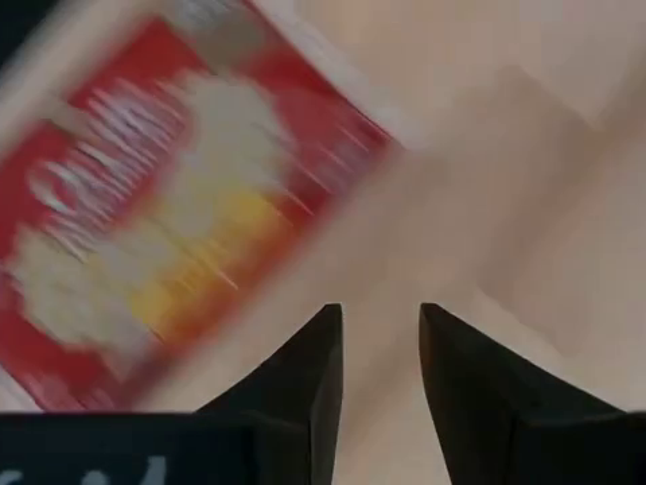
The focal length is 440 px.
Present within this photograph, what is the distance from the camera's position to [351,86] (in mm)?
169

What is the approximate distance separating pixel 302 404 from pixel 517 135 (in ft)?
0.476

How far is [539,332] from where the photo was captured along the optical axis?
161 millimetres

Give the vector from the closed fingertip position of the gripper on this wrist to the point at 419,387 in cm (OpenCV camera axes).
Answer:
(2.0, 3.6, 5.4)

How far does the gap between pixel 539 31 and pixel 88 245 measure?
18.7cm

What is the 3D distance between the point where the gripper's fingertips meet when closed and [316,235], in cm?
5.9

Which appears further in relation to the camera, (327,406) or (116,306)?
(116,306)

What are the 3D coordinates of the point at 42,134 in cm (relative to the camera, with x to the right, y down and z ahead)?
(-9.9, -3.9, 15.9)

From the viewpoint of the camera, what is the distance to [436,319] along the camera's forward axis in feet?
0.307

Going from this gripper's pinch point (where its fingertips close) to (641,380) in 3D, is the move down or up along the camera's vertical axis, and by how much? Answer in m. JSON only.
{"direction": "down", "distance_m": 0.033}

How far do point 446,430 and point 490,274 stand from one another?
0.297ft

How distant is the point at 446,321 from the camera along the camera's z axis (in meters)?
0.093

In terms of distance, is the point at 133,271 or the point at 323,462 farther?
the point at 133,271

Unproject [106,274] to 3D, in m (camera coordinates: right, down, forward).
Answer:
(-0.076, 0.011, 0.156)

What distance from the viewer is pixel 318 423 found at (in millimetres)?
62

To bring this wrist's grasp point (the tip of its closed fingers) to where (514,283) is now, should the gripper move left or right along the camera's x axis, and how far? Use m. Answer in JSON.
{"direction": "right", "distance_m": 0.057}

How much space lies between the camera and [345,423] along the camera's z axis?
0.538 feet

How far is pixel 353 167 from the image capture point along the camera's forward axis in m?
0.155

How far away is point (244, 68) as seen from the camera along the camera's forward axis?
157mm

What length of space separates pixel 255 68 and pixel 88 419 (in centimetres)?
14.4

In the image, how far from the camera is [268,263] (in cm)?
15.4

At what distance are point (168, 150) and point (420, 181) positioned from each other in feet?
0.304

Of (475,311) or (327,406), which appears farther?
(475,311)

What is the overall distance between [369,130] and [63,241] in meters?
0.115

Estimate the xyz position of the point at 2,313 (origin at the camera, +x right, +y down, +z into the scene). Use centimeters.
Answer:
(-11.3, 2.5, 15.7)
